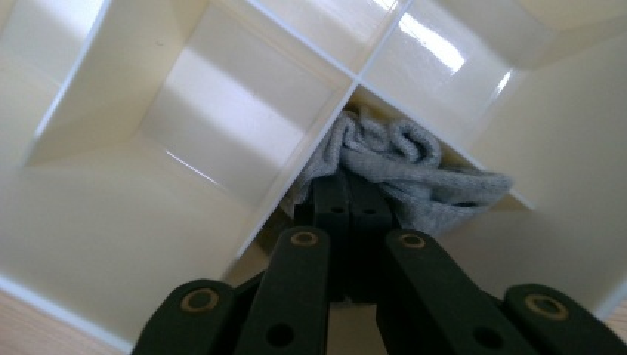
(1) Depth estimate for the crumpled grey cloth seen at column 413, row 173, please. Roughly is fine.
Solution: Depth: 9 cm.
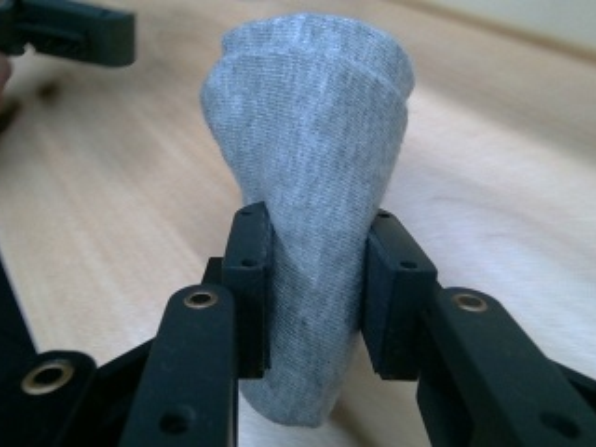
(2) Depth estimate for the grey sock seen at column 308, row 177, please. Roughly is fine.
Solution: Depth: 8 cm.
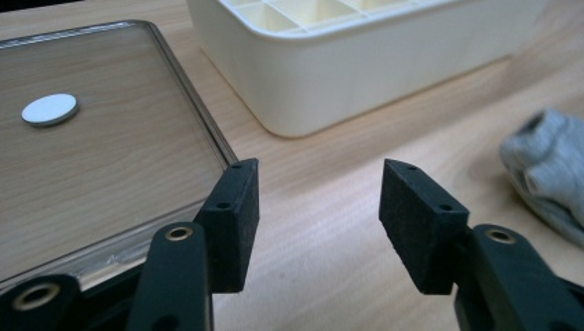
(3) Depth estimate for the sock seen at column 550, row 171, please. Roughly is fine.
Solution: Depth: 14 cm.
